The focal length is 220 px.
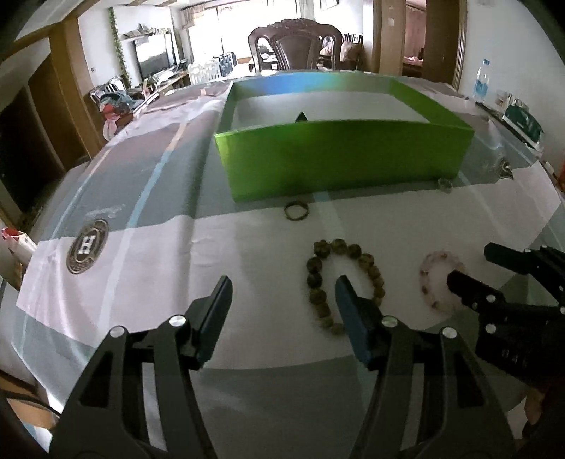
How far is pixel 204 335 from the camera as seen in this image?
0.235 ft

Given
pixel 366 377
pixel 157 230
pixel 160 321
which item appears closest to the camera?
pixel 366 377

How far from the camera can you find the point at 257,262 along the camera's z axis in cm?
16.3

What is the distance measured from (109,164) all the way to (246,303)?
393 mm

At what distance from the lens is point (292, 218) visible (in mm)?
190

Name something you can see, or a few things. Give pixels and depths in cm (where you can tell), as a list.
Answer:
- brown bead bracelet (317, 279)
- patterned cloth (141, 247): 17.9 cm
- green box (338, 165): 18.5 cm
- dark ring (296, 210)
- silver ring (443, 183)
- pale pink bead bracelet (432, 279)

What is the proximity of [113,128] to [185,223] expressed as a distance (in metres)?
3.128

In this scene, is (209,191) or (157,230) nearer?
(157,230)

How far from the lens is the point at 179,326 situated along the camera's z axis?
7.0cm

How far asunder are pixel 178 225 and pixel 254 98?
23.8 centimetres

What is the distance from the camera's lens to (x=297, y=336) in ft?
0.412

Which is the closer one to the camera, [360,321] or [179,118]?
[360,321]

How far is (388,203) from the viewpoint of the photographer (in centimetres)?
19.4

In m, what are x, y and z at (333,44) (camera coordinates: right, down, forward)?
(0.248, -0.875, 0.770)

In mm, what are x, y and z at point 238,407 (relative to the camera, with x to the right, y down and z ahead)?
(-27, 112, 95)

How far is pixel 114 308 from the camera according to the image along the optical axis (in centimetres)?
13.7

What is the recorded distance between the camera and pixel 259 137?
0.155m

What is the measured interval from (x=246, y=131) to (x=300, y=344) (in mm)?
152
